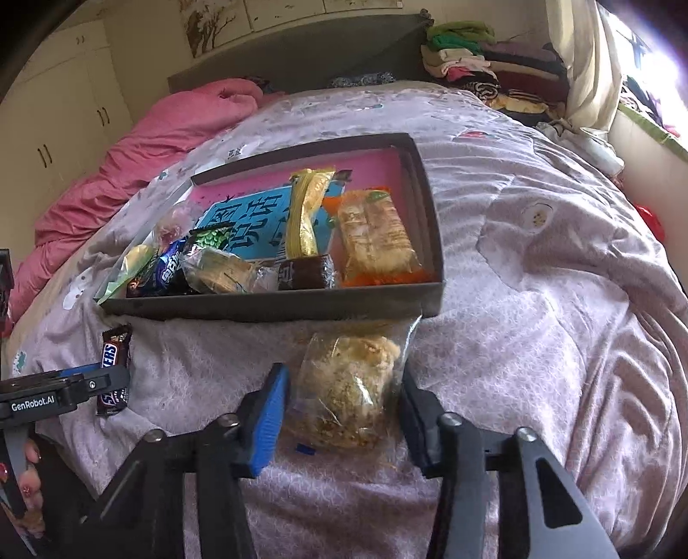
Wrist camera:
So how far away from us is the spot at pixel 317,75 in this picture in mm?

1375 mm

What distance separates the spot at pixel 443,94 from the camera in mm?

630 mm

Depth of the spot at pixel 305,213 from the viewer in mm?

167 mm

Which has the larger depth value, the spot at pixel 431,208 or the spot at pixel 260,458?

The spot at pixel 431,208

Can you tell how far the spot at pixel 348,202 is from the camera in mm?

176 mm

In this picture, how far from the camera is the spot at pixel 355,465 in mm?

98 mm

How far apart are the spot at pixel 305,213 and the spot at pixel 260,458 in real space, point to point in mm?

145 mm

